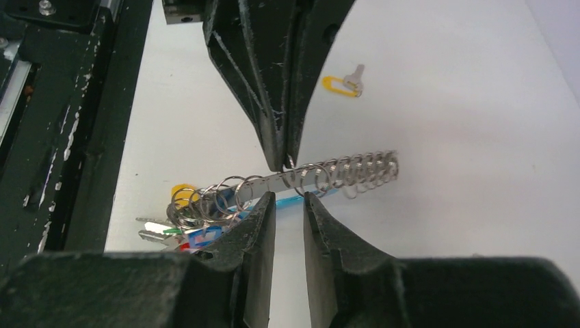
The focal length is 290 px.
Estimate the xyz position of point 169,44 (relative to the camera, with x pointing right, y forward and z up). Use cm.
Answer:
(-13.7, 32.4, 13.4)

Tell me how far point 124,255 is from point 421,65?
1.569 ft

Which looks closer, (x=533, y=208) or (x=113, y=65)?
(x=113, y=65)

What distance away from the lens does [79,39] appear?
29.2 centimetres

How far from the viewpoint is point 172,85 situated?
30.4 cm

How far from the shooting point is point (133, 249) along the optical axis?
237 millimetres

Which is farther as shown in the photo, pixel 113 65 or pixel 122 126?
pixel 113 65

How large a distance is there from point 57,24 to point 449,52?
0.517m

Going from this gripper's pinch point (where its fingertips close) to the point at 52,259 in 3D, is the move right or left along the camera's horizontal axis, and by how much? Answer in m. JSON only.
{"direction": "left", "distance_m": 0.026}

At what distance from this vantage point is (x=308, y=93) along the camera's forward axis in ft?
0.453

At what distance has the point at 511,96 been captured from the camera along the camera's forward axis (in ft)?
1.528

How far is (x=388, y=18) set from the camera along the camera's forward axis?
45.6 cm

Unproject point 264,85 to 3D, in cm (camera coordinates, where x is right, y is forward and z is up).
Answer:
(-1.2, 12.5, 3.4)

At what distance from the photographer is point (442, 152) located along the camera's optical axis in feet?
1.233

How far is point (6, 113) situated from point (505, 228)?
52.7 centimetres

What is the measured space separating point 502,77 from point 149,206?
1.811 ft

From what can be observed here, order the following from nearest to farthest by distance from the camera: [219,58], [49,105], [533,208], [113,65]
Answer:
[219,58] → [49,105] → [113,65] → [533,208]

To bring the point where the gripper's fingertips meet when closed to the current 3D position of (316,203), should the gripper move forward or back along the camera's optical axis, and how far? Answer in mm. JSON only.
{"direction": "back", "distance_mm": 26}

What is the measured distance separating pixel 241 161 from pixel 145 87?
0.124 m

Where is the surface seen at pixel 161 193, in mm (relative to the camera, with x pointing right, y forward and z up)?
(-117, 260, -25)

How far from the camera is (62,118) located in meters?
0.259

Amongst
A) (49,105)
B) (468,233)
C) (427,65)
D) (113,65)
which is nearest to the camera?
(49,105)

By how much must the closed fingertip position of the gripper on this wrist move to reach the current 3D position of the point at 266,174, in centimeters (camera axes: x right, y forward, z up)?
(-2.4, 14.5, 0.7)

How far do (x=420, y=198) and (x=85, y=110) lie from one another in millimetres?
358

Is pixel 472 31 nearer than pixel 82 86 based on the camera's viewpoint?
No

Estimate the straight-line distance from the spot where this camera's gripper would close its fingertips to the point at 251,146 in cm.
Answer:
16.2

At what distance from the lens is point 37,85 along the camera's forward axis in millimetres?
263
